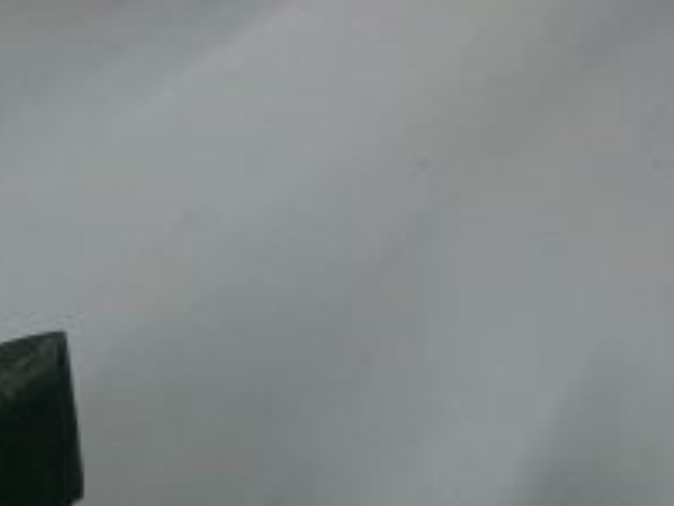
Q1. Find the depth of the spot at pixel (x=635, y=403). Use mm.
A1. Looks like 148 mm.

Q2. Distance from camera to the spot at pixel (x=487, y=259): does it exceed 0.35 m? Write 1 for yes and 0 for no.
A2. 0

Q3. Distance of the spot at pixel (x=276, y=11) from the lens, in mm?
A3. The camera is 233 mm from the spot at pixel (x=276, y=11).

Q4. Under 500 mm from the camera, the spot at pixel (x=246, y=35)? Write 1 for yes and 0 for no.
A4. 1

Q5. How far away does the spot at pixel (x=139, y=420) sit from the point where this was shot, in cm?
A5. Roughly 14.0 cm from the viewpoint.

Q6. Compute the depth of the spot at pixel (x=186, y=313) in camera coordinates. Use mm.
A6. Looks like 157 mm.

